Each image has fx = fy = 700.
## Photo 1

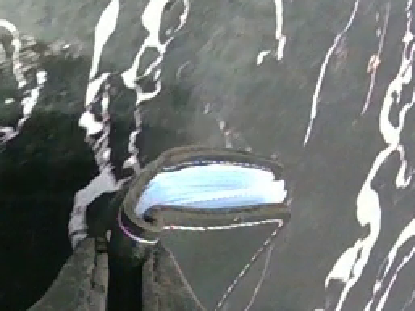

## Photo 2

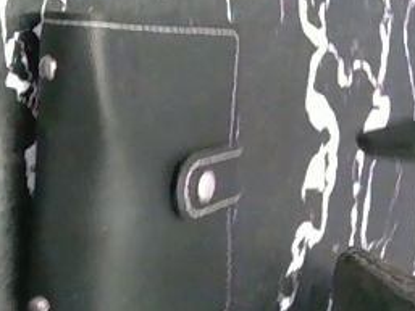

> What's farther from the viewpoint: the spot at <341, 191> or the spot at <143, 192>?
the spot at <341, 191>
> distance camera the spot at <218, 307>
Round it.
10 inches
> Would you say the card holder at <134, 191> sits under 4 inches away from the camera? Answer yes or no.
no
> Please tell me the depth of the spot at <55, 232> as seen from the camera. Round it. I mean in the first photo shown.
8 inches
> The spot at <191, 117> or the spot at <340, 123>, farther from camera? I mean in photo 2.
the spot at <340, 123>
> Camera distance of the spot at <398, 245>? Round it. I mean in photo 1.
13 inches
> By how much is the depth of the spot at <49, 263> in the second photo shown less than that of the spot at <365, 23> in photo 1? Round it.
2 inches
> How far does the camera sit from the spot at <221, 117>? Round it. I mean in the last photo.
9 inches
